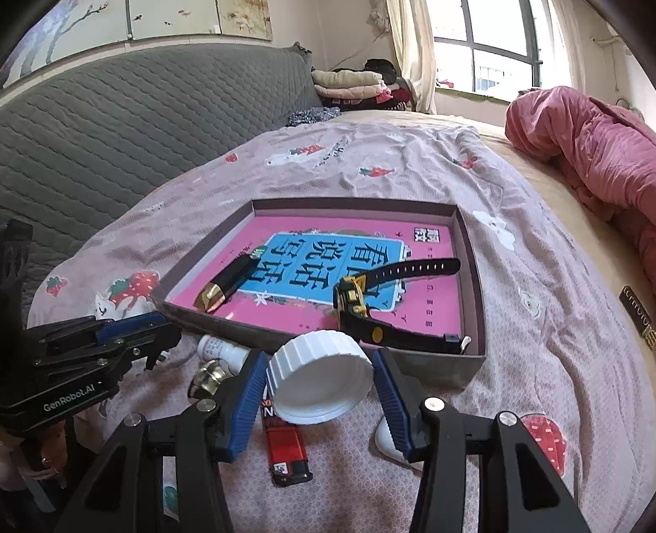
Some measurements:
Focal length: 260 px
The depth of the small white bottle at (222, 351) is 18.4 centimetres.
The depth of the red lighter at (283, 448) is 12.7 centimetres.
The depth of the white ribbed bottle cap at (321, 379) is 11.0 centimetres.
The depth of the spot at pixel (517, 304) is 19.9 centimetres.
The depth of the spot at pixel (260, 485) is 11.2 centimetres.
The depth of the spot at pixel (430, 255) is 26.5 centimetres.
